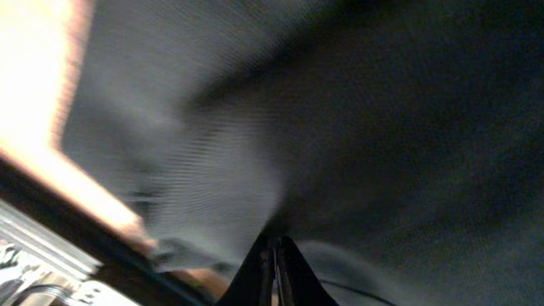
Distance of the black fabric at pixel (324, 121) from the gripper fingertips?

around 48 millimeters

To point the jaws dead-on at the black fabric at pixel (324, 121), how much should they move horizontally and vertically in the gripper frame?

18 millimeters to the right; 40 millimeters up

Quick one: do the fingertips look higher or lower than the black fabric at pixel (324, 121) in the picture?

lower

